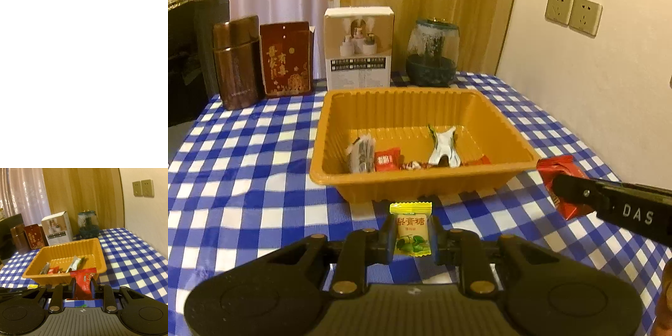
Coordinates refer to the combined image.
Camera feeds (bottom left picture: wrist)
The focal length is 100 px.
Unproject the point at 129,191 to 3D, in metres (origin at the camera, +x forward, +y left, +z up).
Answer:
(0.476, -0.288, 0.385)

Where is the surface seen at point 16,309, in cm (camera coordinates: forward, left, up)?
(4.3, 4.5, -3.7)

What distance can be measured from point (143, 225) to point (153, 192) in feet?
0.67

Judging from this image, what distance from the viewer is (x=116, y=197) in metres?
0.57

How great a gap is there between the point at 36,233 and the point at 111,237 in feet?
1.50

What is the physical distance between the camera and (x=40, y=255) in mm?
402

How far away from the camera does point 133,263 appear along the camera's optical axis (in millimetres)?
338

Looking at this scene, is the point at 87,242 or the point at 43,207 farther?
the point at 43,207

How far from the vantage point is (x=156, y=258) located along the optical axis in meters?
0.33

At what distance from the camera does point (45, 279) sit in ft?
0.94

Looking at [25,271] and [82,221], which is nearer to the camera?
[25,271]

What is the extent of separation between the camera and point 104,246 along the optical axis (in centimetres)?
48.5

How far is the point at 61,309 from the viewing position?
0.178 feet

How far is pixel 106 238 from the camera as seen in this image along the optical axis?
55.9cm

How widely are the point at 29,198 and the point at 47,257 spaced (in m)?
1.34

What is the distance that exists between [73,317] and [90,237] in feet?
1.77

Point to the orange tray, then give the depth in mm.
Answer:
(59, 278), 276 mm

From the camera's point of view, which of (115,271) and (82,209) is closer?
(115,271)

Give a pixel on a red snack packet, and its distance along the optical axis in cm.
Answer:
(83, 281), 13.2 cm
